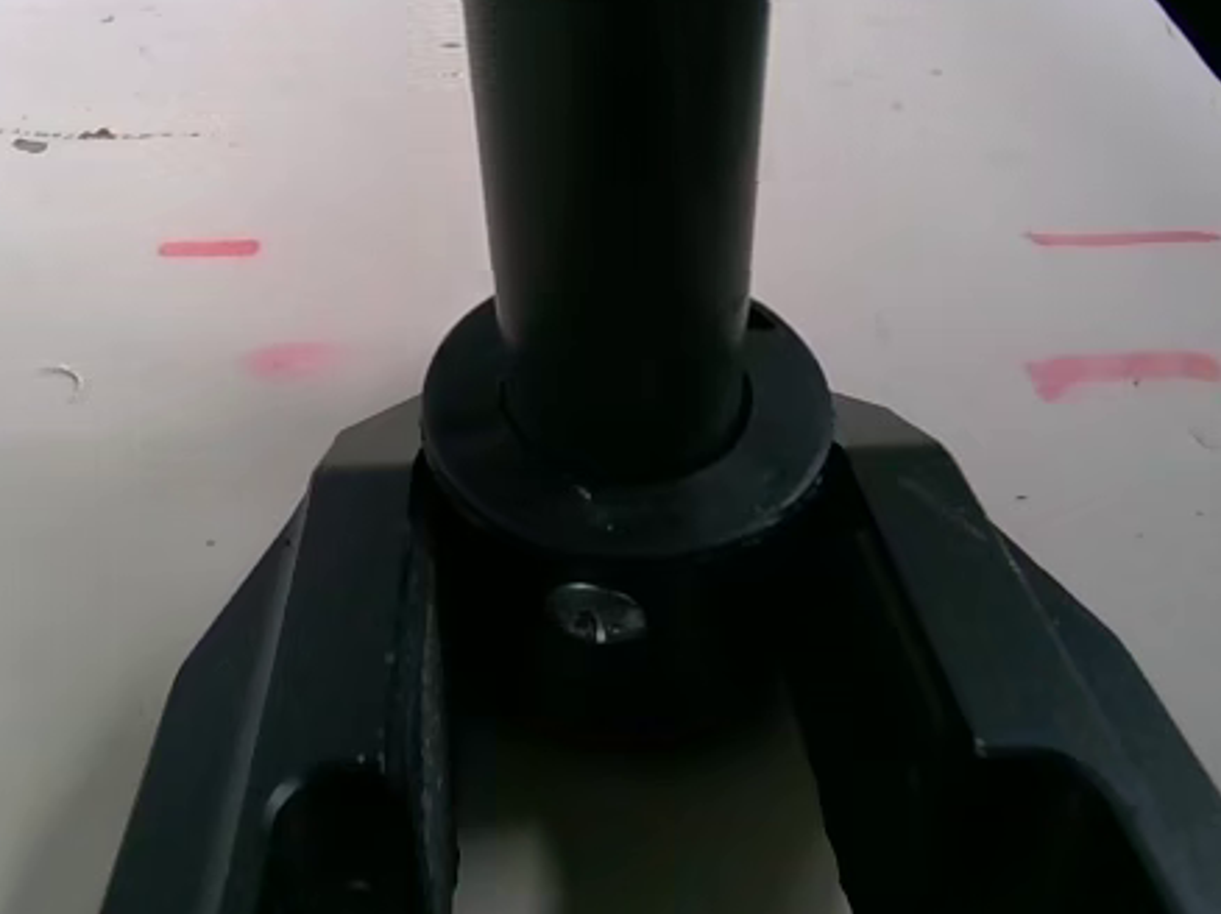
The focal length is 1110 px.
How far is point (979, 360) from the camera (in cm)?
11.8
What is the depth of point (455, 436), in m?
0.075
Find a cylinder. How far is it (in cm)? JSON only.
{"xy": [623, 260], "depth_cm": 6.4}
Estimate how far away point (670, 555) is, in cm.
6.7
